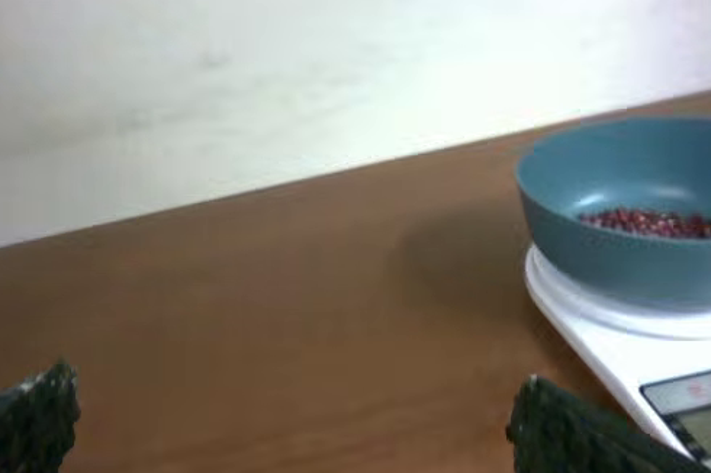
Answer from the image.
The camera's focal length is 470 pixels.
Sideways move to line up with the blue bowl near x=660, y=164, please. right: 10.6 in
How should I move, left or right, to get my gripper in line with the scale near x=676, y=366? right
How much approach distance remains between the fingertips and the blue bowl? 10.5 in
How deep is the scale relative to the fingertips, in the gripper's pointing direction? 5.1 in
